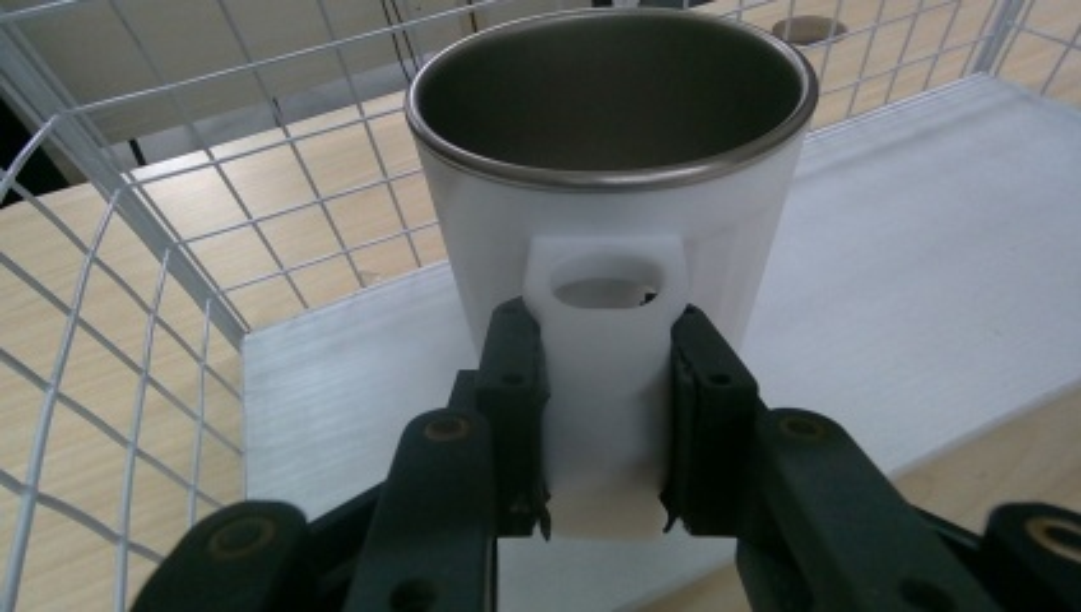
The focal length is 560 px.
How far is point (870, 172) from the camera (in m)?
0.253
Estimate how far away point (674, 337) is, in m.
0.086
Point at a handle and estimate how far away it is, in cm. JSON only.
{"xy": [602, 483], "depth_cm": 8.3}
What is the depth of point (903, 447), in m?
0.164
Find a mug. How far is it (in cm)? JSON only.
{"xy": [653, 215], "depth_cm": 9.3}
